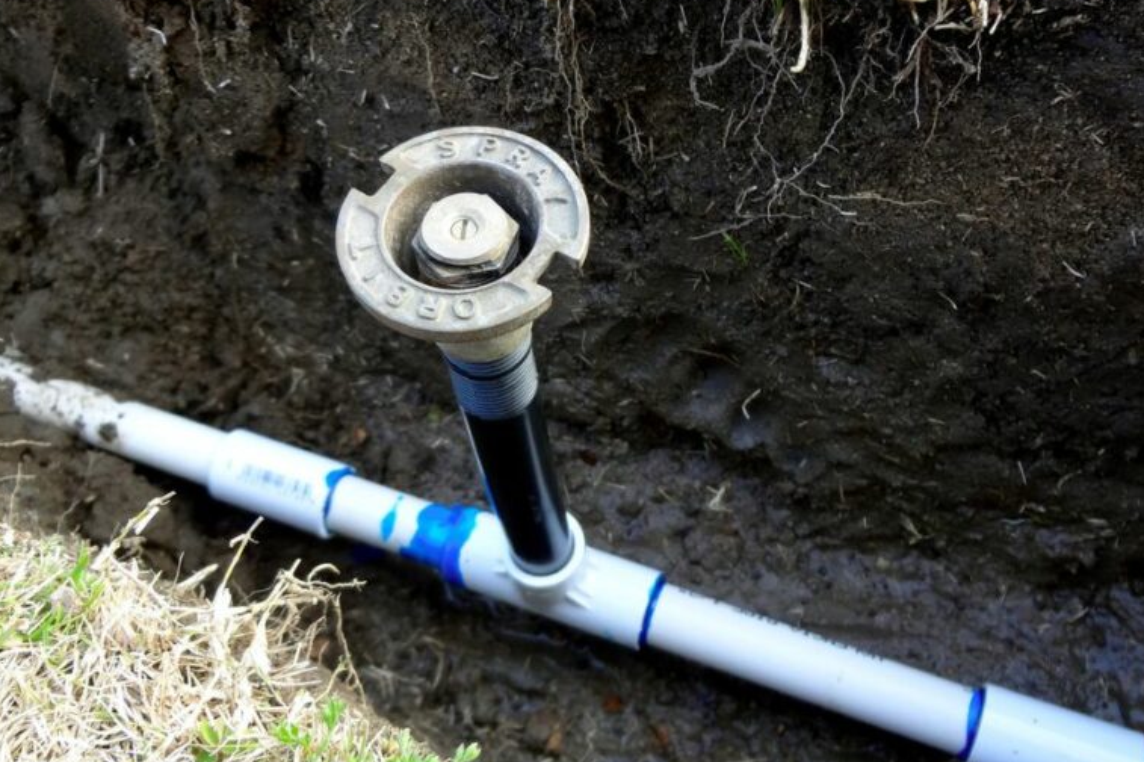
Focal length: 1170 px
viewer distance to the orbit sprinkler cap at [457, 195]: 292 millimeters
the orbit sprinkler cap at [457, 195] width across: 62 millimeters
